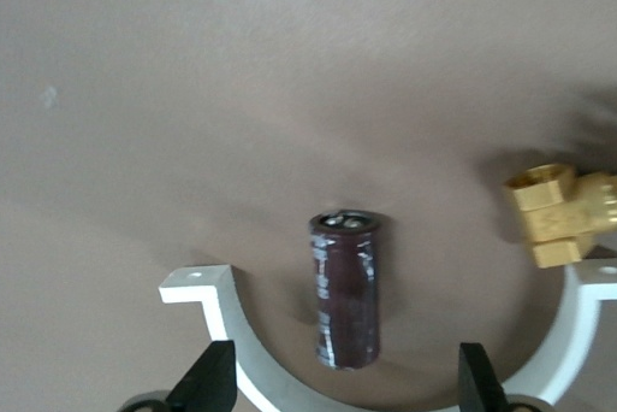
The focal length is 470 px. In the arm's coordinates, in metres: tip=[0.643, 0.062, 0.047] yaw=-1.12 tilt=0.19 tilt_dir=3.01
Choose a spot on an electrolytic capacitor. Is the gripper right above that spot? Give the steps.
Electrolytic capacitor: pixel (344, 288)
Going straight down, the gripper lands at: (357, 333)
Error right in the picture ≈ -0.005 m
Error up in the picture ≈ 0.020 m
Picture right, in the arm's axes = (cos(yaw), sin(yaw)) = (cos(-1.12), sin(-1.12)) = (0.436, -0.900)
Picture up, in the arm's axes = (-sin(yaw), cos(yaw)) = (0.900, 0.436)
Move = error right · picture right + error up · picture up = -0.005 · (0.436, -0.900) + 0.020 · (0.900, 0.436) = (0.016, 0.013) m
Goal = tip + move = (0.643, 0.062) + (0.016, 0.013) = (0.659, 0.075) m
Distance to move = √(0.016² + 0.013²) = 0.021 m
Lined up (within 0.02 m)? 0.021 ≥ 0.02, so no
